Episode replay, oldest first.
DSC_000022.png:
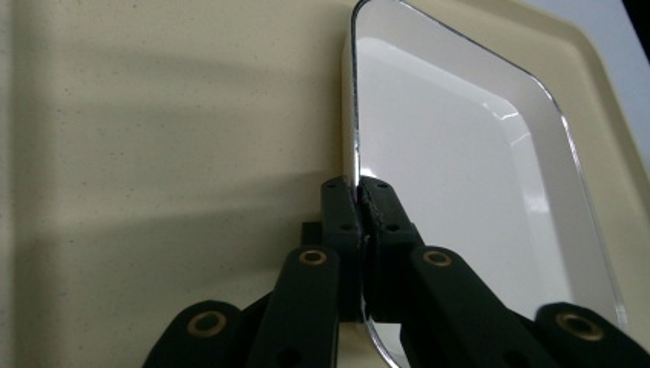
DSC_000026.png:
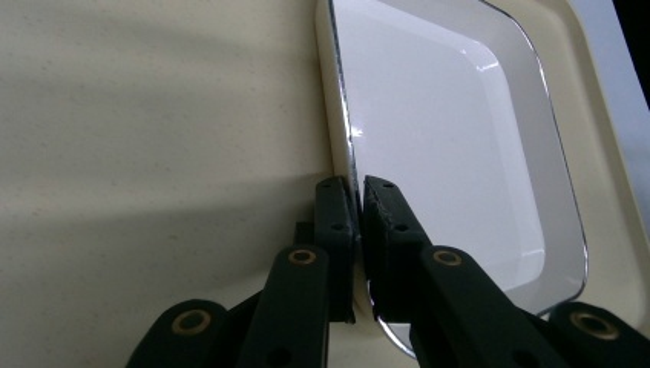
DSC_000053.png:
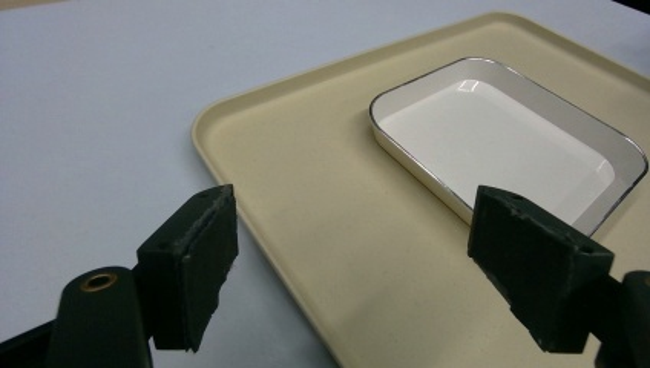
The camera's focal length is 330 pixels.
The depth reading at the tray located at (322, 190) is 212 millimeters.
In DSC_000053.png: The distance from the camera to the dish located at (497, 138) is 257 millimeters.
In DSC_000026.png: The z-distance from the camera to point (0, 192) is 74 millimeters.
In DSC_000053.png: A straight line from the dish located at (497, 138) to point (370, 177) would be 113 millimeters long.
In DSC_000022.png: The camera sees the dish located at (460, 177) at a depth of 168 millimeters.
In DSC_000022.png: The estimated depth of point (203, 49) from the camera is 122 millimeters.
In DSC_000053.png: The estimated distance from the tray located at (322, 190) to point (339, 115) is 74 millimeters.
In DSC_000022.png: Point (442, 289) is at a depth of 59 millimeters.
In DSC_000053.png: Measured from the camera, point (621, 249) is 202 millimeters away.
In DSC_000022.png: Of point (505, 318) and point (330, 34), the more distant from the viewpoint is point (330, 34).
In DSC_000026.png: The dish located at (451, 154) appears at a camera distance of 171 millimeters.
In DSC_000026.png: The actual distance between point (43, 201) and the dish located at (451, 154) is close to 162 millimeters.
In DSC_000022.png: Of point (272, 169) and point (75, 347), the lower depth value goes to point (75, 347).
